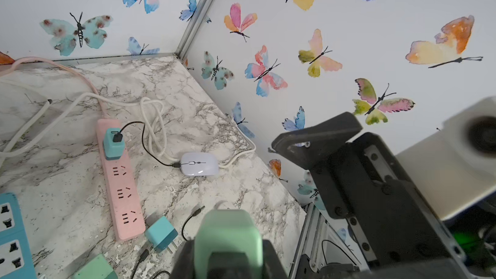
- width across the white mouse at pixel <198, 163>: 2.2 inches
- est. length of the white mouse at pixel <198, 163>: 4.0 inches
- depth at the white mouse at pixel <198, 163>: 20.2 inches
